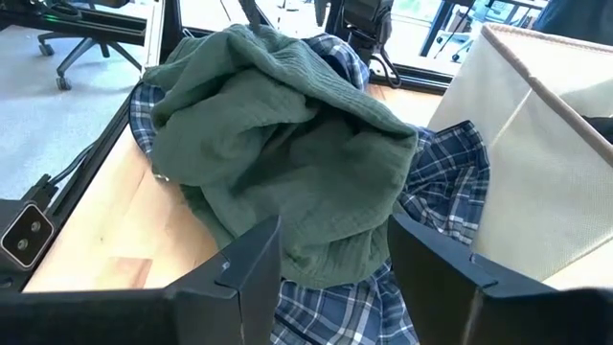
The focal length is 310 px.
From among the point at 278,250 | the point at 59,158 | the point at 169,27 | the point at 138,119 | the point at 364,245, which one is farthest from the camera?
the point at 59,158

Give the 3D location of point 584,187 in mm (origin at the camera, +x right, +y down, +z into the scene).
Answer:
(212, 10, 237)

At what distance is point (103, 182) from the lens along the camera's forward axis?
0.366 m

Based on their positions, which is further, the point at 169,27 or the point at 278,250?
the point at 169,27

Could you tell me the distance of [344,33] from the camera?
617 millimetres

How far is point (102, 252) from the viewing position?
308 millimetres

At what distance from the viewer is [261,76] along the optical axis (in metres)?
0.233

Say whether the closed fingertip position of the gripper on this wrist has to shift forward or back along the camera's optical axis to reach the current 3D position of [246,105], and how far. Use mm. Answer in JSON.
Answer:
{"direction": "forward", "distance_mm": 124}

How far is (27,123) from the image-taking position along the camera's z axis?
1601mm

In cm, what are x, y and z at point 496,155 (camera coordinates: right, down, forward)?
(20.0, -1.9, 33.0)

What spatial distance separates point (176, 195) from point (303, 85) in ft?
0.764

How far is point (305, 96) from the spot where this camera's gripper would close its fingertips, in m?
0.148

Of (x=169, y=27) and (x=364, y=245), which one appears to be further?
(x=169, y=27)

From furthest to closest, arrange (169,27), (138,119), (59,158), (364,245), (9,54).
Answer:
(9,54), (59,158), (169,27), (138,119), (364,245)

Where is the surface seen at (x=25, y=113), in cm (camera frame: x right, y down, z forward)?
(-152.4, -32.3, 164.7)

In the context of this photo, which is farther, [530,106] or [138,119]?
[138,119]

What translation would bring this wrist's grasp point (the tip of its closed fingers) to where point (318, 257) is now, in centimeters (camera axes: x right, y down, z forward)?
(-0.3, 5.1, 14.8)

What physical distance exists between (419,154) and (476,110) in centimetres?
8.6

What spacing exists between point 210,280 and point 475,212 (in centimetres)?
34.2

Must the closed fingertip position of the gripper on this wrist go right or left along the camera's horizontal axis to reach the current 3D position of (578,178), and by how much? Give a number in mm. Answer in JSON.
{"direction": "right", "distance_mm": 201}

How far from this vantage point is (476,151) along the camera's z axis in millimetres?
344

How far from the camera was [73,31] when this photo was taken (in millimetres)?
600

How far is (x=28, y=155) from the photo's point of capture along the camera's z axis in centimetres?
145.6

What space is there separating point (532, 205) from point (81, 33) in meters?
0.789

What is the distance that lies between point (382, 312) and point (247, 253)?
0.868 ft

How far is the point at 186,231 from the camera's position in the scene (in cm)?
34.2
